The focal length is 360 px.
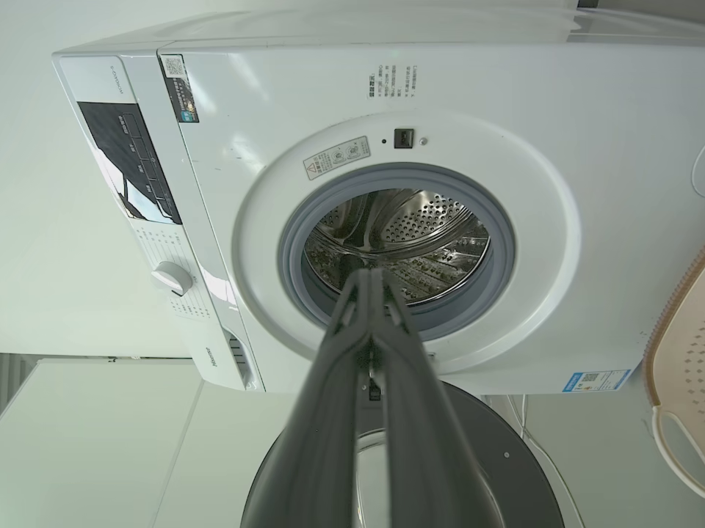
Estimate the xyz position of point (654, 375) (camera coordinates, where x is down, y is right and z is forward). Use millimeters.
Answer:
(149, 404, 466)

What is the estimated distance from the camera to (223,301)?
0.573 metres

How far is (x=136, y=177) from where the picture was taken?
45.1cm

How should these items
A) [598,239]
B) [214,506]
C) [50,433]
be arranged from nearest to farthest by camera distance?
[598,239], [214,506], [50,433]

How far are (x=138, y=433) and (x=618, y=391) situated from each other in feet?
4.471

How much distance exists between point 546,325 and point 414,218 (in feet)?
1.352

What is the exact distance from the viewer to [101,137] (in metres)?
0.426

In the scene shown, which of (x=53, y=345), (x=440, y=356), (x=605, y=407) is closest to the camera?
(x=440, y=356)

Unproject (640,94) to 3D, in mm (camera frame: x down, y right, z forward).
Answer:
(-174, 294, 354)

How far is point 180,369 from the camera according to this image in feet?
4.546

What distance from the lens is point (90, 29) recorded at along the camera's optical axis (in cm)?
72.8

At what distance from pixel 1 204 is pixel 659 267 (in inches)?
58.98

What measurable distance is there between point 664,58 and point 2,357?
2120mm

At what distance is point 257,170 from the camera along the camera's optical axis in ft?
1.397

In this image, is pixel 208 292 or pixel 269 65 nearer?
pixel 269 65

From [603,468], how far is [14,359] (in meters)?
2.065

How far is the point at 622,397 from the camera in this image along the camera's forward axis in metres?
0.737

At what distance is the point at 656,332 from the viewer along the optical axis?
1.491 ft

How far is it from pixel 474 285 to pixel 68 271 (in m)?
1.216

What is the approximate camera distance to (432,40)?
0.340m

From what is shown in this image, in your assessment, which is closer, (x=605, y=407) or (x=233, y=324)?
(x=233, y=324)

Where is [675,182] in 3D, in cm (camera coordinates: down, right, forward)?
(-9.8, 38.7, 41.3)

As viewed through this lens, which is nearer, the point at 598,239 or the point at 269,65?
the point at 269,65
